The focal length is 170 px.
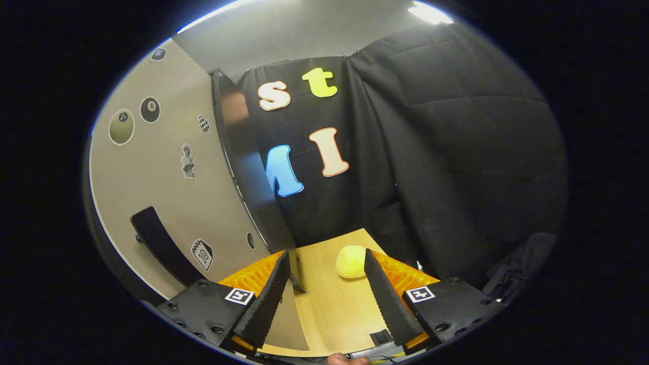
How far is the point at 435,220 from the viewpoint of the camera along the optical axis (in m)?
0.675

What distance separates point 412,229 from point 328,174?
617mm

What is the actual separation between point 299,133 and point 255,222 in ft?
2.186

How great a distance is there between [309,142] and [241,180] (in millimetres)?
618

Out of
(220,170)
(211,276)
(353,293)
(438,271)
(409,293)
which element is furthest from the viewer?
(438,271)

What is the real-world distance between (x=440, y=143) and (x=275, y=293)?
81.4 centimetres

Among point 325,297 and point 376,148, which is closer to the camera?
point 325,297

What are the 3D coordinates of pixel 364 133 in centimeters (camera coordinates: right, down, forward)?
(23.3, -36.4, 90.8)

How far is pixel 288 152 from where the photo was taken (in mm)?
852

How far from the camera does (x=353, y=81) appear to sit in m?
0.871

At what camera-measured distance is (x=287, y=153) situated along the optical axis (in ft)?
2.790

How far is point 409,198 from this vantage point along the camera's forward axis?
79.3cm

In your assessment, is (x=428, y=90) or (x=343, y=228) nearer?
(x=428, y=90)

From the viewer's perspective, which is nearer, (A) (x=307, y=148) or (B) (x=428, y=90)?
(B) (x=428, y=90)

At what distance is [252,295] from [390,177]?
93.8 cm

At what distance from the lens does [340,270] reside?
573mm

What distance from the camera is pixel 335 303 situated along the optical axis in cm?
48.3

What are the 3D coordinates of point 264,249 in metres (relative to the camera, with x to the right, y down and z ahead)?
(-0.162, 0.190, 0.384)

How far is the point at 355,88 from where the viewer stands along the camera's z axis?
2.872 feet

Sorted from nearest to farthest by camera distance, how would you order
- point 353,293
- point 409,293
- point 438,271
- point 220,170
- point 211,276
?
point 409,293
point 211,276
point 220,170
point 353,293
point 438,271

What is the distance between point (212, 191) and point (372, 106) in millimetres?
971

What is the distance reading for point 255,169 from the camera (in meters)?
0.514

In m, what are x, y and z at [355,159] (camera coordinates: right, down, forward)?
(0.181, -0.184, 0.969)
